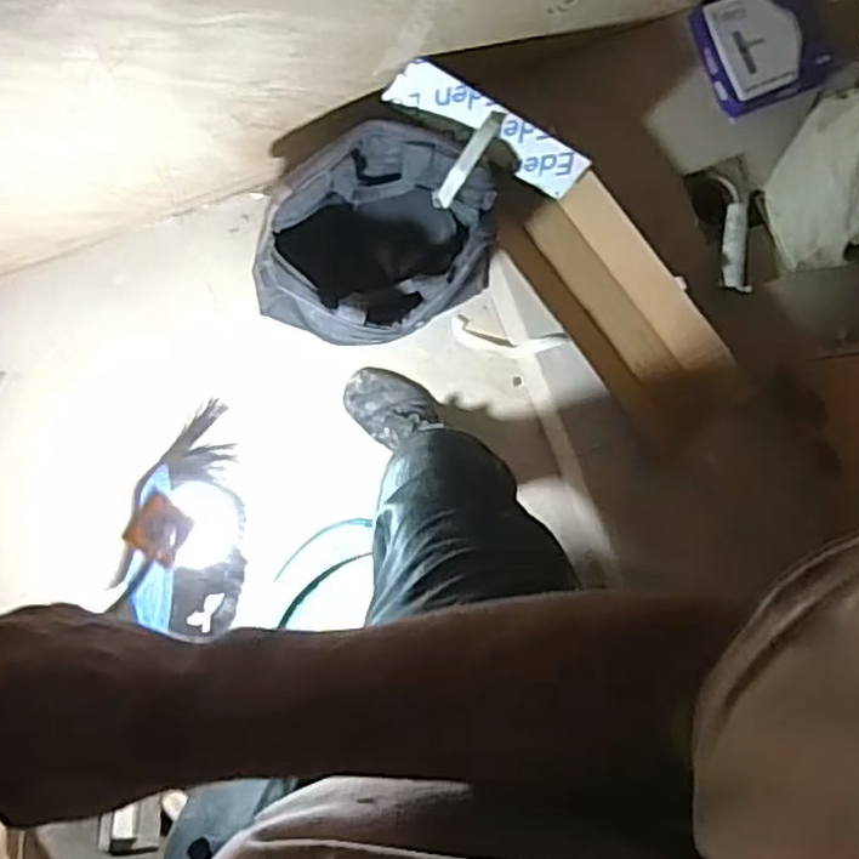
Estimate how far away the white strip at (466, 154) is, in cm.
109.5
